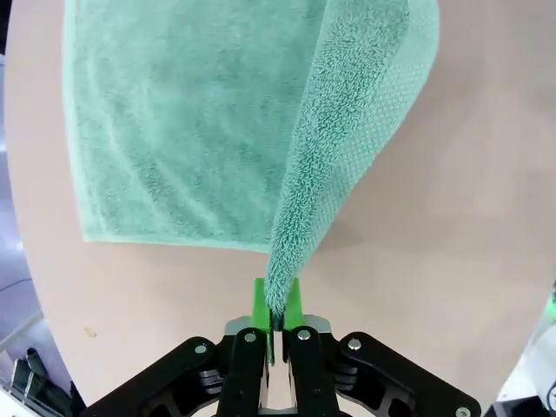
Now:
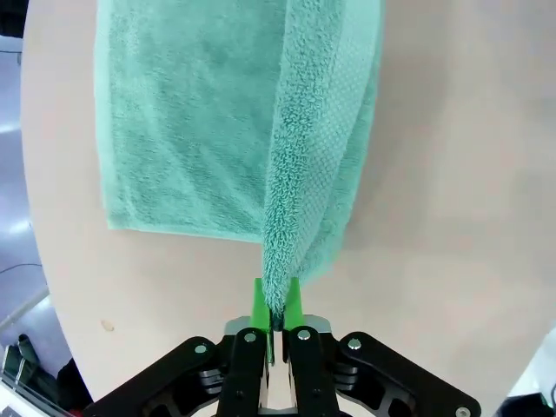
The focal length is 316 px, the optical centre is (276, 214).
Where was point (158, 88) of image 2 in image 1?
[116, 108]
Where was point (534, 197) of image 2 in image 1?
[497, 189]
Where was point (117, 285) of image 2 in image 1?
[97, 293]
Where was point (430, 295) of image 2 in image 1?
[391, 295]
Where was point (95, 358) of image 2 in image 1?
[87, 364]
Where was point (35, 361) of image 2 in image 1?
[43, 374]
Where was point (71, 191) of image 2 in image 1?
[52, 207]
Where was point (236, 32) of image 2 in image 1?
[179, 51]
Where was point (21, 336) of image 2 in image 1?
[29, 350]
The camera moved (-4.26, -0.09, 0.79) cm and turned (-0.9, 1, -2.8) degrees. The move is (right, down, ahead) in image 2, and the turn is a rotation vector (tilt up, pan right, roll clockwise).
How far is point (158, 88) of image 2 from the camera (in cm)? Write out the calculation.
Same point in image 1: (116, 108)
Lens distortion: too large to triangulate
Depth by eye ≈ 22.2 cm
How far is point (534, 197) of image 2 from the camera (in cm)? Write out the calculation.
Same point in image 1: (497, 189)
Lens distortion: too large to triangulate
Depth by eye ≈ 19.5 cm
